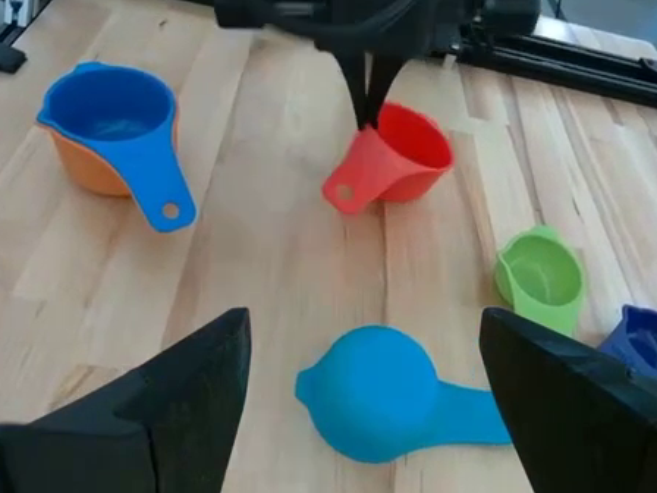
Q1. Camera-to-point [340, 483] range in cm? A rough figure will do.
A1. 26 cm

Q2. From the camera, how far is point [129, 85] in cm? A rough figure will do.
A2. 34 cm

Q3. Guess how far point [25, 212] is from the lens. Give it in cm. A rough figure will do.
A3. 31 cm

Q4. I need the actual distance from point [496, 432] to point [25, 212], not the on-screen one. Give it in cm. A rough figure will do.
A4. 33 cm

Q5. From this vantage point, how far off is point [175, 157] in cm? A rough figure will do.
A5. 30 cm

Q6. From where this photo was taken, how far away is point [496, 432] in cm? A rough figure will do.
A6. 29 cm

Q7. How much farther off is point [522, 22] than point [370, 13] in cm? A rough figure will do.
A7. 4 cm

